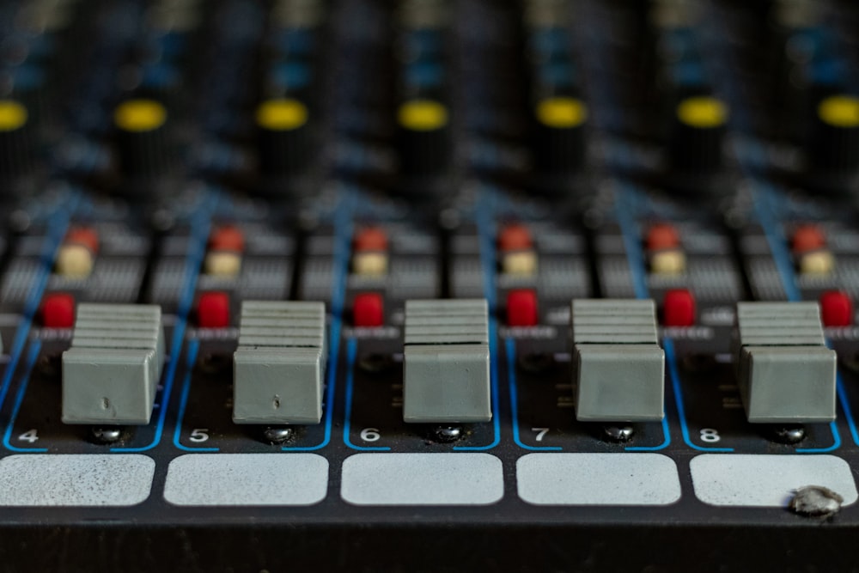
Query: If I drew a straight line from the gray plastic fader at pixel 617,361 to the knob cap at pixel 142,139, how long would it be, in centimetres? No need to be exact.
Result: Roughly 10 centimetres.
Query: If I drew a straight line from the black rotary knob at pixel 283,137 to the gray fader knob at pixel 447,362, how long would it be, in centimetres? No need to be exact.
Result: Roughly 7 centimetres.
Query: If I drew a straight line from the white label strip at pixel 597,478 to point 82,283, how long would it be, in centimetres? No need to be exact.
Result: Roughly 9 centimetres.
Query: If I drew a straight line from point 664,21 to point 748,270, how long would it be, in centimetres? No need to be exact.
Result: Roughly 7 centimetres.
Query: Find the distance between the white label strip at pixel 597,478 and the camera. Use centimetres. No need to be exact.
Result: I'd say 25 centimetres.
Query: Which is closest to the camera between the black rotary knob at pixel 283,137 and the gray fader knob at pixel 447,362?
Result: Pretty sure it's the gray fader knob.
Query: Could you estimate how far point 664,21 is from the camera, in centimetres? No need to be exact.
Result: Roughly 34 centimetres from the viewpoint.
